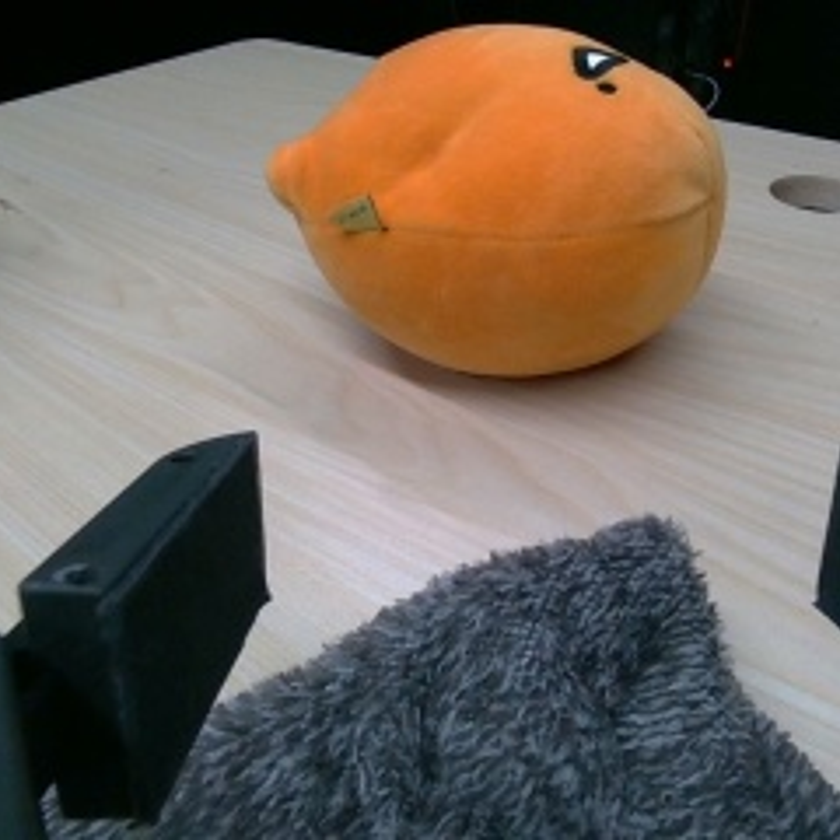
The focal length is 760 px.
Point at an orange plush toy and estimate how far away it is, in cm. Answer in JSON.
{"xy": [502, 187], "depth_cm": 21.6}
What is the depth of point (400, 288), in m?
0.237
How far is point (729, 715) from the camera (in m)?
0.148
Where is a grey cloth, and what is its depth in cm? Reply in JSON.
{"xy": [526, 708], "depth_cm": 14.7}
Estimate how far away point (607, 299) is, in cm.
23.1
